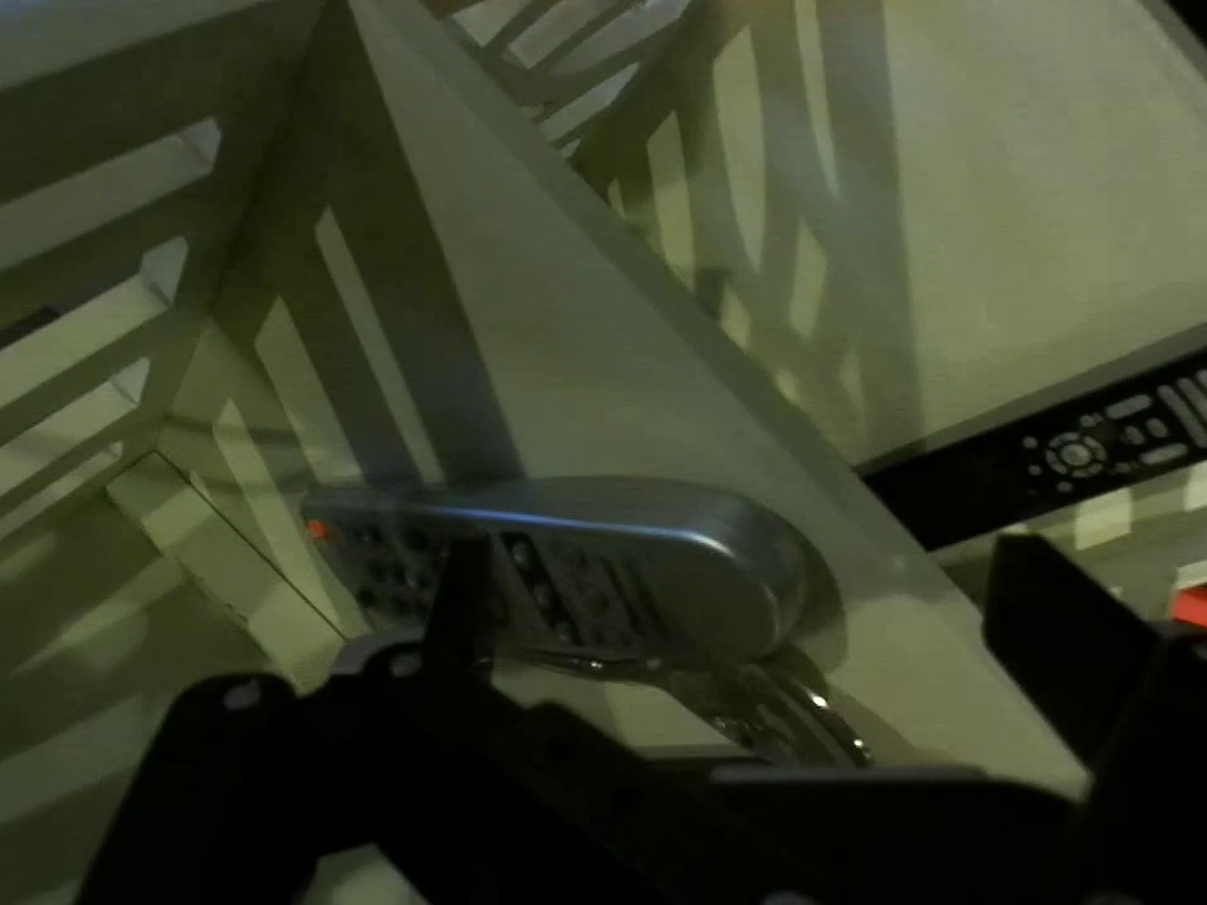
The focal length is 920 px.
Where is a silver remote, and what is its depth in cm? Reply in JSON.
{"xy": [656, 570], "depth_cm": 19.0}
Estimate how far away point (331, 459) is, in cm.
28.4
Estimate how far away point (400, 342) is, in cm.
23.4
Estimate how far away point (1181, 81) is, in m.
0.369
